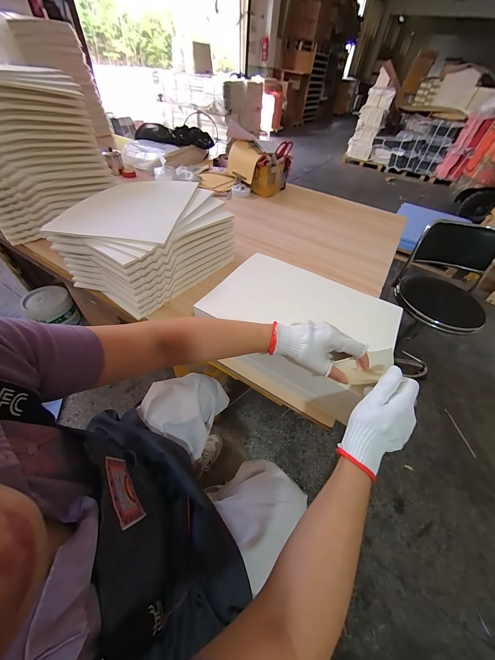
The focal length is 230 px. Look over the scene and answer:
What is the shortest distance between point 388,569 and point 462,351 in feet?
6.249

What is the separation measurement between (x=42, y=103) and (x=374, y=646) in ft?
7.800

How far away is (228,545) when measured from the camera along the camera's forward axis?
16.58 inches

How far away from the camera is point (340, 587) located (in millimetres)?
239

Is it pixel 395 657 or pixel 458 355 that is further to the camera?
pixel 458 355

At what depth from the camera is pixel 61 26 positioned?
138.7 cm

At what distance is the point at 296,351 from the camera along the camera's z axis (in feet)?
1.227

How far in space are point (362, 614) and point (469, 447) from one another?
123.7 cm

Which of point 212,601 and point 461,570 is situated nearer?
point 212,601

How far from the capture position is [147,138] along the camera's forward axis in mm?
1388

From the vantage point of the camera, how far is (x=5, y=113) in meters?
0.586

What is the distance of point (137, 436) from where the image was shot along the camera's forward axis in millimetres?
500

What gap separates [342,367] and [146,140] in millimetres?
1748

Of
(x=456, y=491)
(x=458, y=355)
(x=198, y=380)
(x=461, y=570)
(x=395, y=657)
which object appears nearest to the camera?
(x=198, y=380)

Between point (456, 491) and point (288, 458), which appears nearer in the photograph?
point (288, 458)

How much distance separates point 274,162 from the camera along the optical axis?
3.856ft

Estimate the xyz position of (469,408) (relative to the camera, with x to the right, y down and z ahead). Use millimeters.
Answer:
(1762, 622, 1817)

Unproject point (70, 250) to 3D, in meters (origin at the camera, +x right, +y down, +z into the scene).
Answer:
(-0.409, -0.183, 0.529)

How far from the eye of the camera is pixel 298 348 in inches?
14.69

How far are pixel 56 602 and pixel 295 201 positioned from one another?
1493mm

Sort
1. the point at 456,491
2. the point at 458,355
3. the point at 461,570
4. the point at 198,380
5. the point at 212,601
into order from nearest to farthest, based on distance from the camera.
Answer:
the point at 212,601, the point at 198,380, the point at 461,570, the point at 456,491, the point at 458,355

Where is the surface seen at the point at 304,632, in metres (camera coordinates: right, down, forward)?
(0.055, 0.295, 0.223)

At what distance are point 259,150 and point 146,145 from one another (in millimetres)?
709
